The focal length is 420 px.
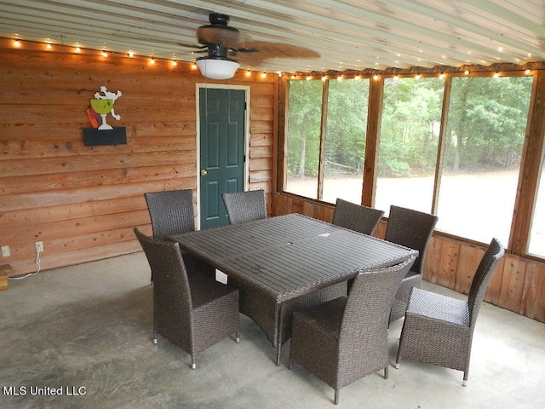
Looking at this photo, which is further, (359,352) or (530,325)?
(530,325)

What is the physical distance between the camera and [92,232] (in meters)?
4.83

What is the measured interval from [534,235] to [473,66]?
1.68m

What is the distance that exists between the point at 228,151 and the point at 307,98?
136cm

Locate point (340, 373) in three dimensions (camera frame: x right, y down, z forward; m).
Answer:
(0.41, 1.03, 2.54)

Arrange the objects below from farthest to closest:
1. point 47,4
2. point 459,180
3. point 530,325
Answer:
point 459,180 → point 530,325 → point 47,4

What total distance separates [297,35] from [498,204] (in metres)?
2.67

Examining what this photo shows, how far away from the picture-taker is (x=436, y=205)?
15.0 ft

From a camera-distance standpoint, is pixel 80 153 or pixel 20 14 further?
pixel 80 153

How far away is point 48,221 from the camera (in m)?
4.49

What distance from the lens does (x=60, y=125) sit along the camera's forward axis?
14.4ft

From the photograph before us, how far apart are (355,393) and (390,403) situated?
0.22 meters

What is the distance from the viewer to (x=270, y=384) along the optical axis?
9.05ft

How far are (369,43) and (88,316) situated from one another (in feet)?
10.4

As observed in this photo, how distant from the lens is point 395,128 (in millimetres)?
4926

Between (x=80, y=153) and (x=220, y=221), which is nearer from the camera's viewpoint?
(x=80, y=153)

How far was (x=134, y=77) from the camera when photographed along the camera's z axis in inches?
190

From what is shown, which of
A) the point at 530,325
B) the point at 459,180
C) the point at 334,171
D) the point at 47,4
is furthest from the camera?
the point at 334,171

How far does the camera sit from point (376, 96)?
4969 mm

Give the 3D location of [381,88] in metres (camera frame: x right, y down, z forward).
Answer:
(1.27, -1.36, 4.92)

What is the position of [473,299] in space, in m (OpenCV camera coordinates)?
(1.31, 0.62, 2.73)

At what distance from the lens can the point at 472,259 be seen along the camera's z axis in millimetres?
4168

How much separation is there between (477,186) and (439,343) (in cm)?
214
